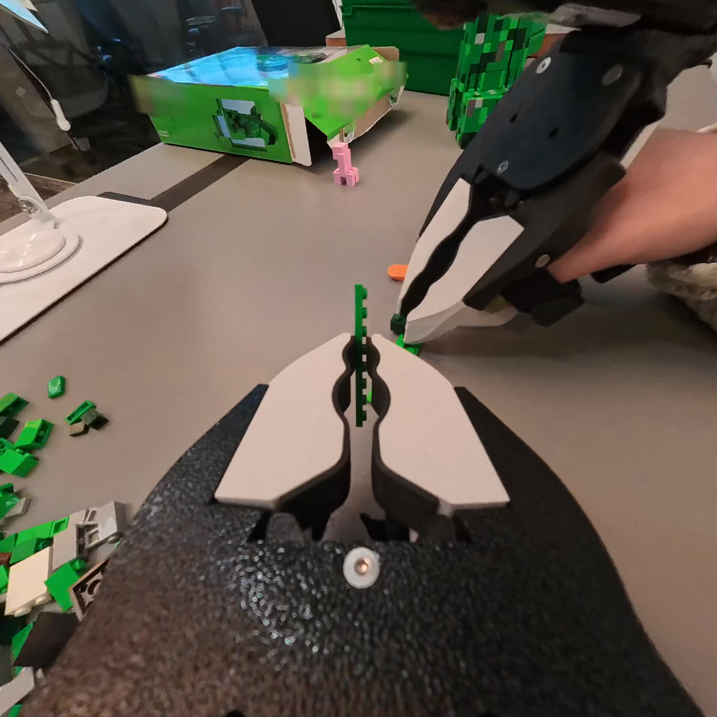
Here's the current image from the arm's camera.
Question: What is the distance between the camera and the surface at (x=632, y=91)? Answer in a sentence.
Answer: I'd estimate 10 centimeters.

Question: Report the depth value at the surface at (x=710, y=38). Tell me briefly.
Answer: 10 centimeters, roughly.

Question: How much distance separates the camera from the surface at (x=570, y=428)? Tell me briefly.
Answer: Somewhere near 16 centimeters.

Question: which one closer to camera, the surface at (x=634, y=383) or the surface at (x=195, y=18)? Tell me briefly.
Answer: Going with the surface at (x=634, y=383).

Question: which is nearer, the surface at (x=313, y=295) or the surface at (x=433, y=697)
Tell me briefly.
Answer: Closer: the surface at (x=433, y=697)

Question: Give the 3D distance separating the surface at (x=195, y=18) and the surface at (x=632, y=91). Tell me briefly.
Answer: Straight line: 417 centimeters.

